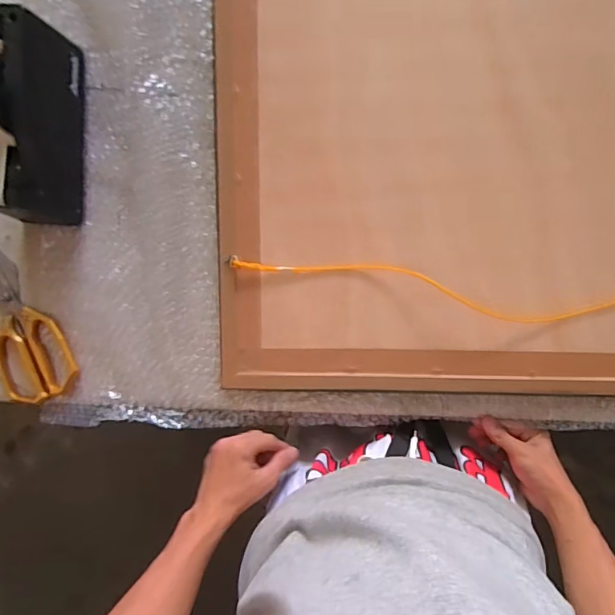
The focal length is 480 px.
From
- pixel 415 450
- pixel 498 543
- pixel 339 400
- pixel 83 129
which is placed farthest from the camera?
pixel 83 129

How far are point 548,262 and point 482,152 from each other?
14.1 cm

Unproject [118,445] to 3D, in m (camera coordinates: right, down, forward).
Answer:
(-0.630, 0.476, 1.705)

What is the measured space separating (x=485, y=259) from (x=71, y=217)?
1.605ft

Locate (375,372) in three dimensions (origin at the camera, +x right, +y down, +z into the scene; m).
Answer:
(0.082, 0.077, 0.559)

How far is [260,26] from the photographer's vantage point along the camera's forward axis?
0.58 meters

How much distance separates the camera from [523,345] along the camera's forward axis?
1.676ft

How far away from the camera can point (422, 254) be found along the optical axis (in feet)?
1.79

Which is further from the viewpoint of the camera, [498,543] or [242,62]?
[242,62]

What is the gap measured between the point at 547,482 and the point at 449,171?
0.36 metres

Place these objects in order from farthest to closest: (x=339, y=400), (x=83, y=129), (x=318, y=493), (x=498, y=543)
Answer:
(x=83, y=129) > (x=339, y=400) > (x=318, y=493) > (x=498, y=543)

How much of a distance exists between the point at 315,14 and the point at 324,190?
18.6 centimetres

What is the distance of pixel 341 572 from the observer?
0.995 ft

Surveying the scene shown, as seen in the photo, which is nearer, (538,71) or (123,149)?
(538,71)

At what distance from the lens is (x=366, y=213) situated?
0.56 m

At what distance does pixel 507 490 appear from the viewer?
511 mm

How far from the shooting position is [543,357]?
510 millimetres

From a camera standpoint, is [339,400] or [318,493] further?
[339,400]

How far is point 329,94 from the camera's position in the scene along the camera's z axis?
1.850 feet

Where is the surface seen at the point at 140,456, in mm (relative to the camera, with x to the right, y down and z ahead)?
(-580, 536, 1768)

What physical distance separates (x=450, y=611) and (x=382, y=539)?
0.10 m

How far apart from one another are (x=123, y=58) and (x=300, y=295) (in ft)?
1.09

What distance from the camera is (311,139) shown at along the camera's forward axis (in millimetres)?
569
